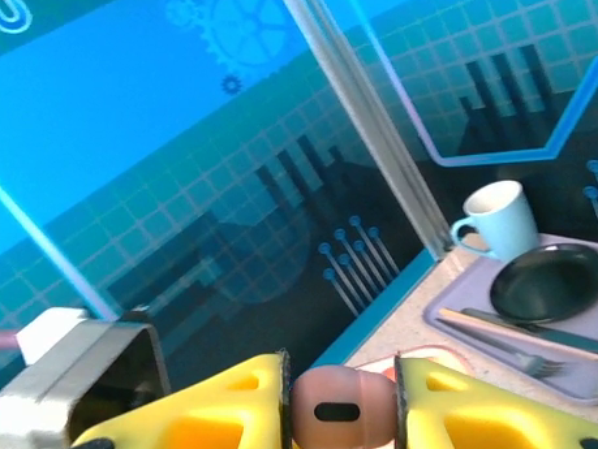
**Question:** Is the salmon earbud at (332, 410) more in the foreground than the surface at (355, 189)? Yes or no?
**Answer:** Yes.

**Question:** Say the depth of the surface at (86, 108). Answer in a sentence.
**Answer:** From the lens, the surface at (86, 108) is about 67.1 cm away.

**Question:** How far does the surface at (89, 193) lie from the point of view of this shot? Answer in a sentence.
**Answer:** The camera is separated from the surface at (89, 193) by 67.7 cm.

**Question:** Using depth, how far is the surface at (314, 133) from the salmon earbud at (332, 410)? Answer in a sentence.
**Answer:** In the real scene, the surface at (314, 133) and the salmon earbud at (332, 410) are separated by 76.6 cm, point to point.

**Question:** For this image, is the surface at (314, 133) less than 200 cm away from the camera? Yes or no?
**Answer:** Yes.

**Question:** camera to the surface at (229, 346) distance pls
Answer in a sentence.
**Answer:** The distance from the camera to the surface at (229, 346) is 77.4 cm.

